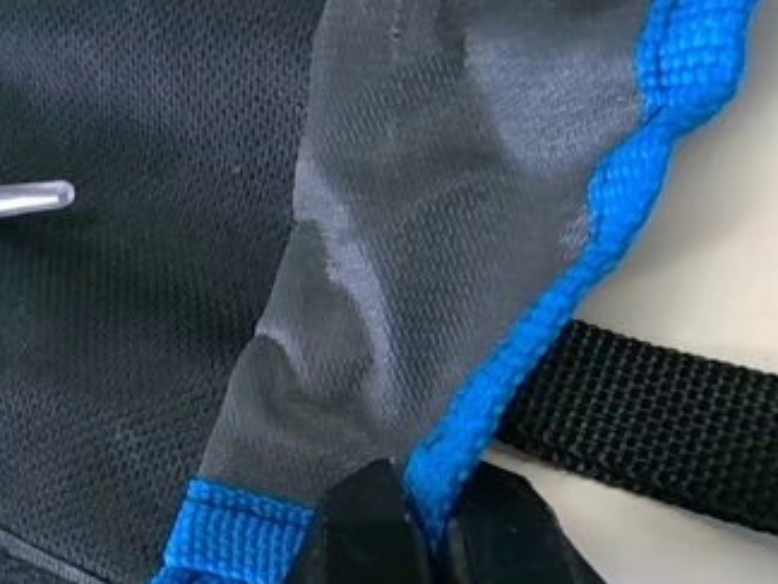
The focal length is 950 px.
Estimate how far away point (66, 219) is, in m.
0.132
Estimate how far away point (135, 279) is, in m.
0.126
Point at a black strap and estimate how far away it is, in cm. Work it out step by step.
Location: (757, 448)
Edges: (718, 519), (758, 370)
Size in the image = sqrt((758 - 718)^2 + (519 - 370)^2) = 154 px
Physical size ≈ 1.5 cm
Depth = focal length * physical size / size in the image = 950 * 1.5 / 154 = 9.3 cm
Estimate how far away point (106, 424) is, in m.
0.120
